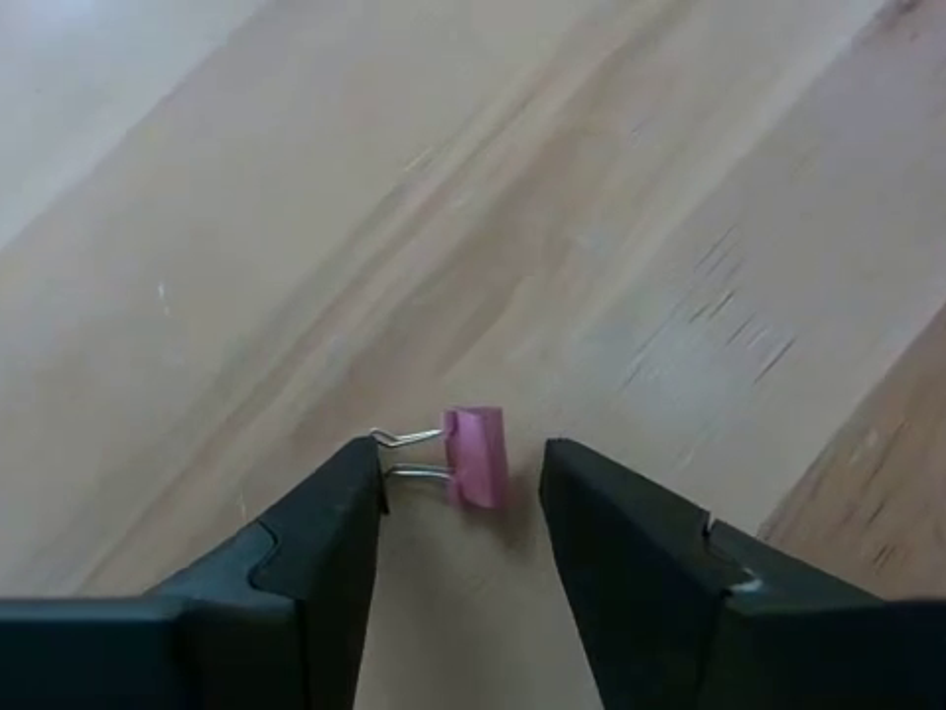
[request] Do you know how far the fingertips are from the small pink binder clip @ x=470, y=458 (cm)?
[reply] 1 centimetre
